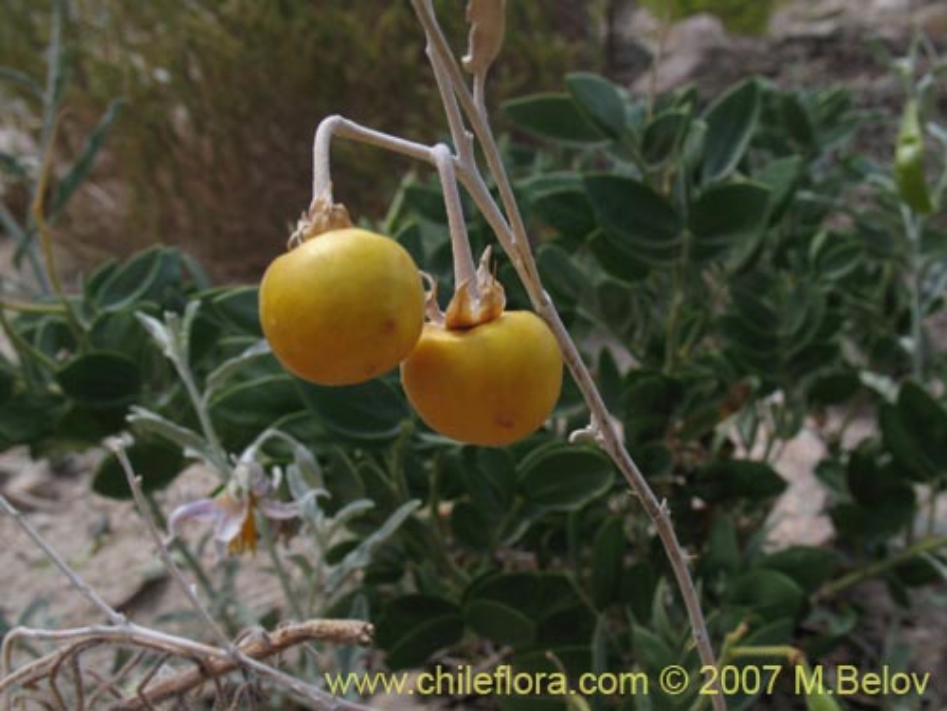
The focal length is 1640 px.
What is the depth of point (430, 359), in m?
0.15
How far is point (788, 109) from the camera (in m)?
0.32
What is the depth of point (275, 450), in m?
0.24
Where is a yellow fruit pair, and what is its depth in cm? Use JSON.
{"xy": [385, 330], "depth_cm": 14.3}
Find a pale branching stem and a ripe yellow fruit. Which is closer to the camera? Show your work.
Pale branching stem: pixel (161, 543), depth ≈ 18.3 cm
Ripe yellow fruit: pixel (341, 306), depth ≈ 14.2 cm
Comparison: 14.2 < 18.3
Closer: ripe yellow fruit
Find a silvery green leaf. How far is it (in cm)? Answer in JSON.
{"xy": [370, 545], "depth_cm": 22.6}
